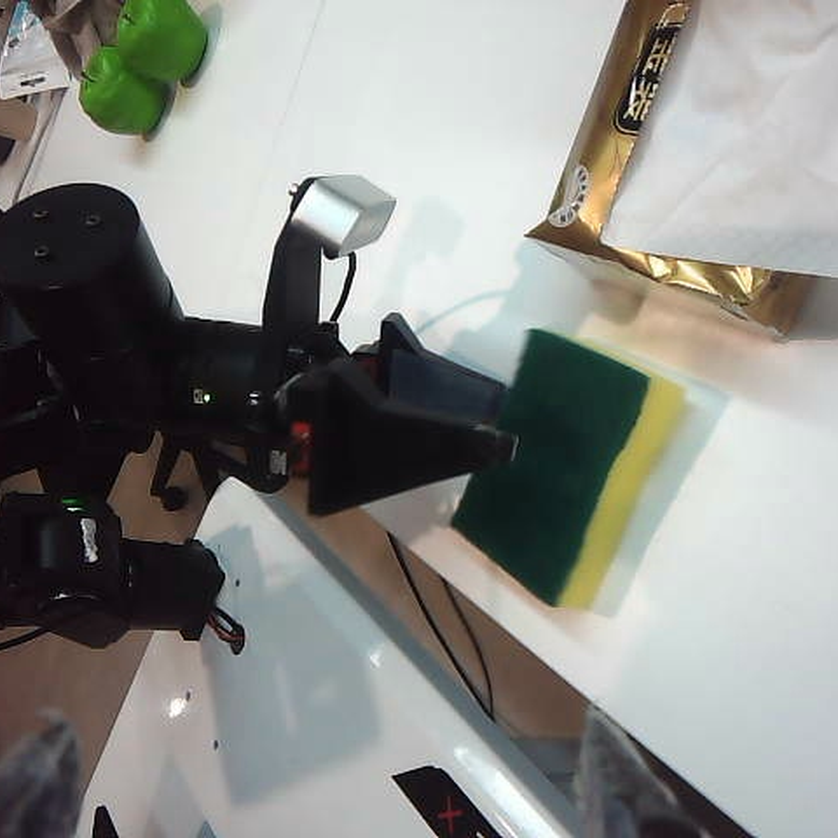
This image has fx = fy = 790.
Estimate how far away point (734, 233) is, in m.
0.264
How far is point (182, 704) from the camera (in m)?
0.576
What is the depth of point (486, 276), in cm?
42.4
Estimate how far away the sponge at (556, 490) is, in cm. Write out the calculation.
Real span ≈ 10.0 cm
Opposite edges: (519, 581), (611, 358)
Span in the image = √((611 − 519)² + (581 − 358)²) = 241 px
Distance from the camera = focal length × real span ÷ span in the image = 790 × 10.0 ÷ 241 = 32.8 cm
